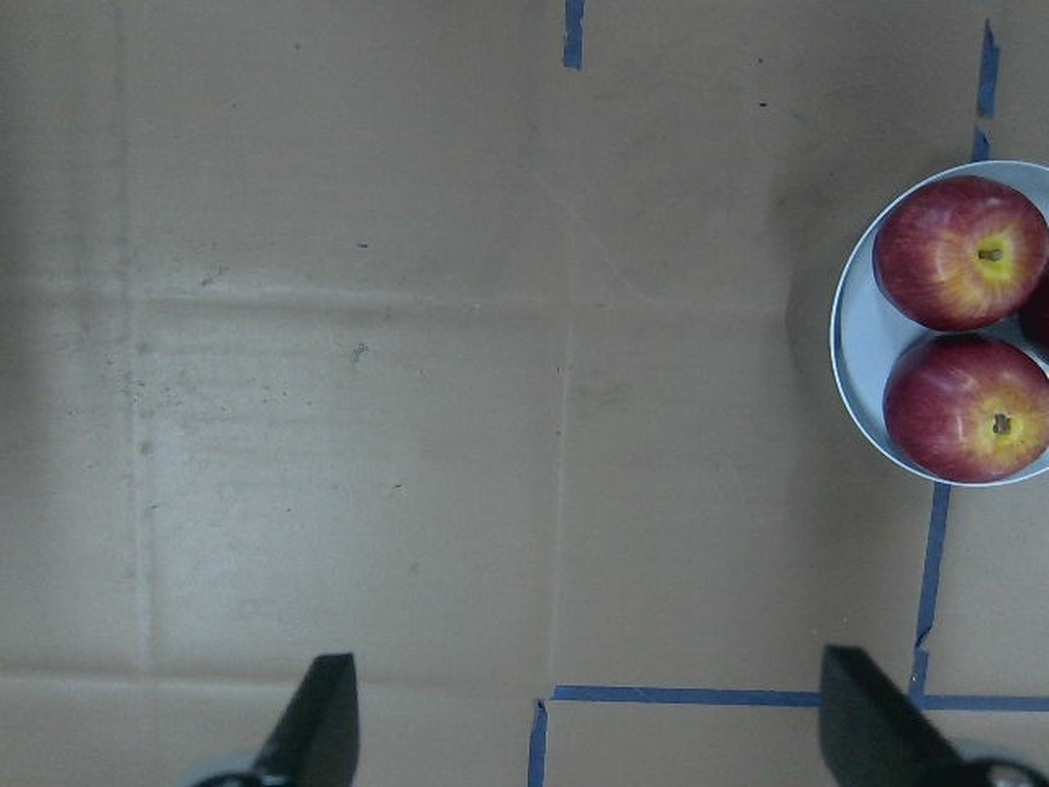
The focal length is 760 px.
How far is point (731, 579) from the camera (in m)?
0.46
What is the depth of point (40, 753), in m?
0.47
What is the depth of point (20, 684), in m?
0.46
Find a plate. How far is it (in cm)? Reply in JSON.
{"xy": [872, 332], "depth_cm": 43.4}
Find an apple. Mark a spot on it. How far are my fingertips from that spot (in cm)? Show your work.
Where the fingertips would meet: at (584, 670), depth ≈ 16.0 cm
Apple: at (962, 245), depth ≈ 36.7 cm
Forward = object depth - fingertip depth = 36.7 - 16.0 = 20.7 cm
Right of the fingertips ≈ 19.9 cm
Down from the fingertips ≈ -13.1 cm
Total distance = sqrt(forward^2 + right^2 + down^2) = sqrt(20.7^2 + 19.9^2 + (-13.1)^2) = 31.6 cm
